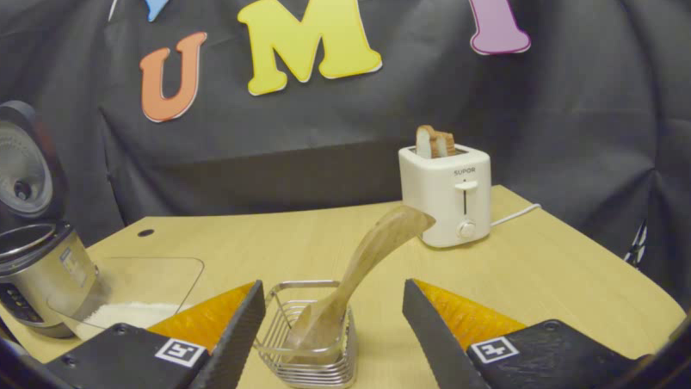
Q1. how far away is the spot at pixel 550,66 from the camera in this shot
Don't use digits.
A1. Forty-eight centimetres

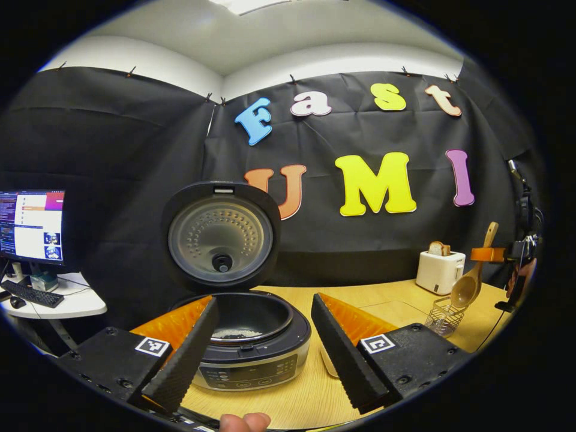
Q2. how far away is the spot at pixel 353,351 from the camera in this shot
Don't use digits.
A2. Six centimetres

